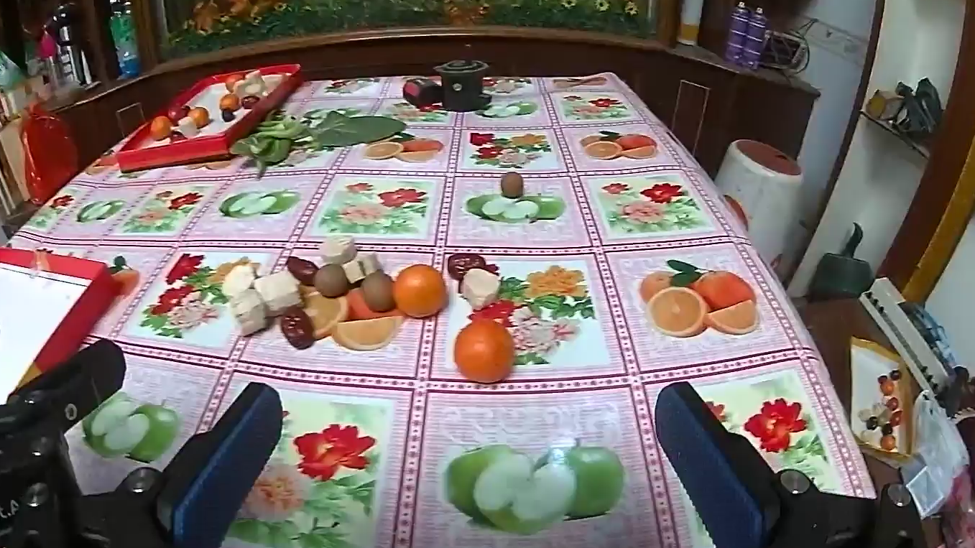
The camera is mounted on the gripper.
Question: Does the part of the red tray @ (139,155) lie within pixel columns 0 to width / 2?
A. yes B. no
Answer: A. yes

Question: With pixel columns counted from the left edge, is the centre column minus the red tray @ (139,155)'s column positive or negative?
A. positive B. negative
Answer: A. positive

